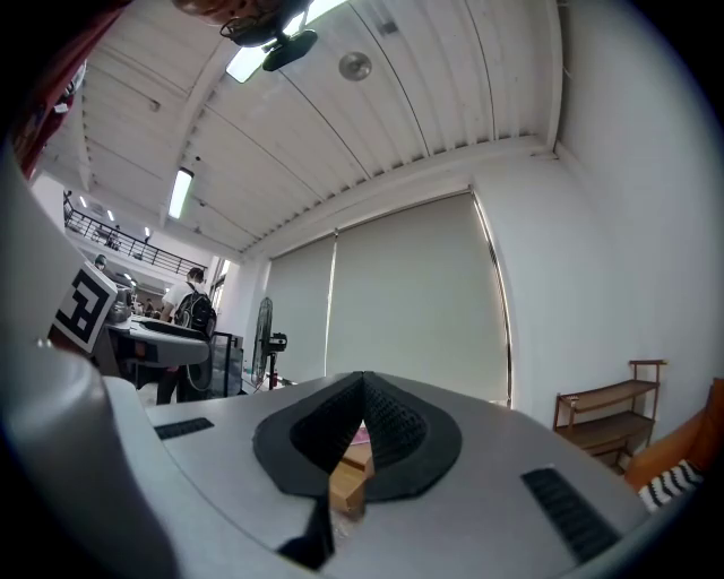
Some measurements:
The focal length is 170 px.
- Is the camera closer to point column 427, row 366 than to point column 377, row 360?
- yes
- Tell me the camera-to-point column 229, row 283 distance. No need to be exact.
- About 3.7 metres from the camera.
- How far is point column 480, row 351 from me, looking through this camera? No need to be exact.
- Roughly 1.1 metres from the viewpoint.
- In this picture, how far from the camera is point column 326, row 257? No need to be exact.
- I'd say 2.2 metres.
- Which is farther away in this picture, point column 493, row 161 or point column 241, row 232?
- Point column 241, row 232 is the more distant one.
